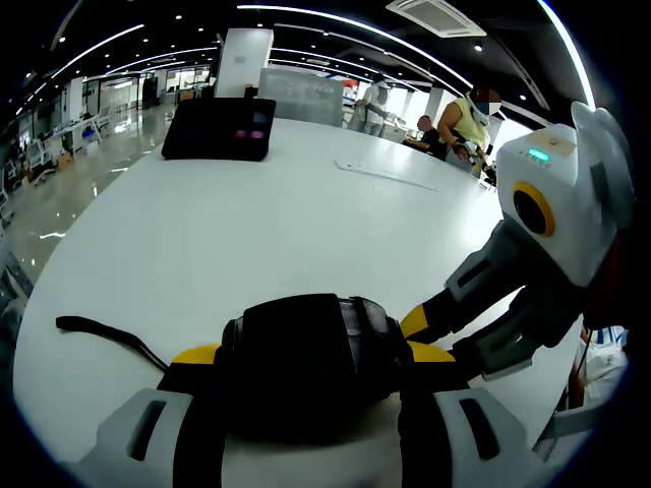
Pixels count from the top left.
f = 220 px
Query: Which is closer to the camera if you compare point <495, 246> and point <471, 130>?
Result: Point <495, 246>.
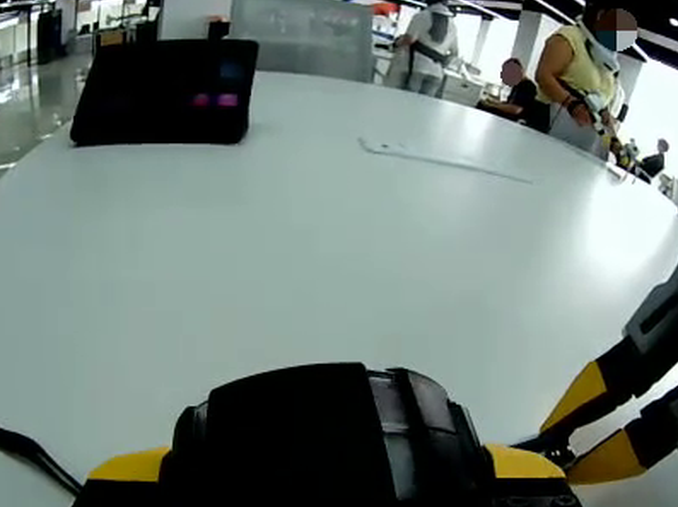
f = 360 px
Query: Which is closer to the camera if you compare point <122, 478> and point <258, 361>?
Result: Point <122, 478>.
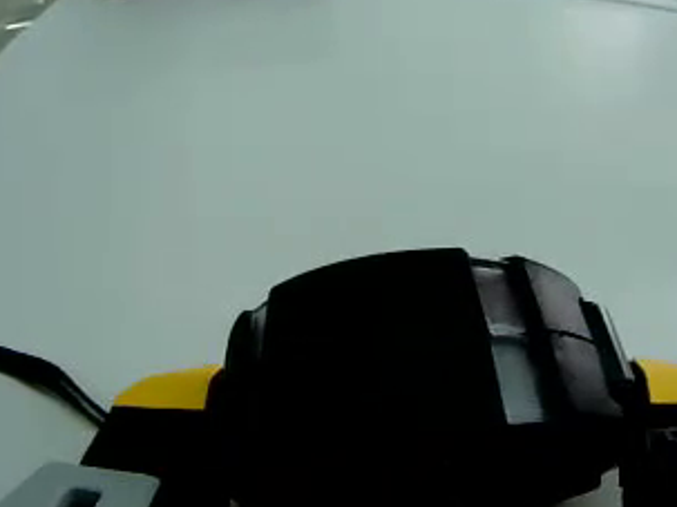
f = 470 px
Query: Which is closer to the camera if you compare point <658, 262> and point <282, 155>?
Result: Point <658, 262>.
